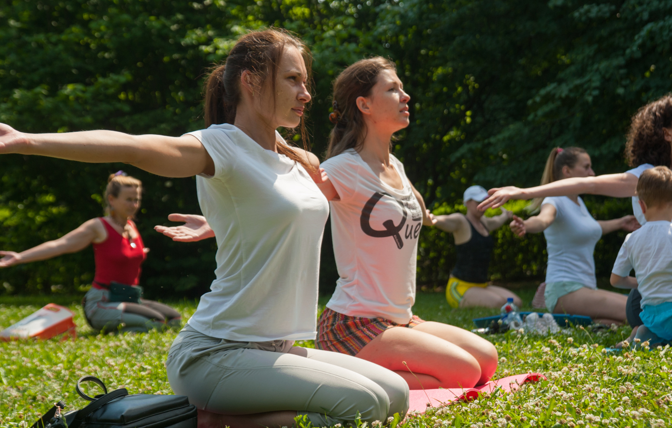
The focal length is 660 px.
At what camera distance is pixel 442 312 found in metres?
10.0

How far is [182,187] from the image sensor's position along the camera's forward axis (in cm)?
1708

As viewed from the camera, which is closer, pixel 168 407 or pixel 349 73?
pixel 168 407

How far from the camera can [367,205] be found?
4.40m

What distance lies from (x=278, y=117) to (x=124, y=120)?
12531 millimetres

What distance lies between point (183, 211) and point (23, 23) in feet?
19.5

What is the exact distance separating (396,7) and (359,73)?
955cm

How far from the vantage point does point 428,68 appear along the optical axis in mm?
16767

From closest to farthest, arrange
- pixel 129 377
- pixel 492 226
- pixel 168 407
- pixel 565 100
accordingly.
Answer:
pixel 168 407 → pixel 129 377 → pixel 492 226 → pixel 565 100

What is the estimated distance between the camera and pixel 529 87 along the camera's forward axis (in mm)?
14116

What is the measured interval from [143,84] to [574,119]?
10925 millimetres

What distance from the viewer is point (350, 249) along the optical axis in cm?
440

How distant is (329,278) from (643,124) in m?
10.9

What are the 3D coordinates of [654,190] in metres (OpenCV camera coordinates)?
(2.56, -0.19, 5.19)

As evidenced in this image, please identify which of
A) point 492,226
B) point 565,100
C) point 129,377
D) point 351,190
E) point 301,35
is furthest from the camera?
point 301,35

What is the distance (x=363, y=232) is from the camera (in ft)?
14.4

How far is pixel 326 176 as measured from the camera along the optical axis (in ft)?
14.0

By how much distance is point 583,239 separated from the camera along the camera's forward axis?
7.05 m

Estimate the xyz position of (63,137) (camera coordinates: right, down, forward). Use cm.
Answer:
(-107, -30, 267)

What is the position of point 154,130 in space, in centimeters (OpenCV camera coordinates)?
(-402, -185, 1492)

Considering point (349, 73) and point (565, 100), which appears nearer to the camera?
point (349, 73)

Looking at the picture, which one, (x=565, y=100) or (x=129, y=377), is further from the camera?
(x=565, y=100)

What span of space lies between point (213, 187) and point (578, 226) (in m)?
4.98
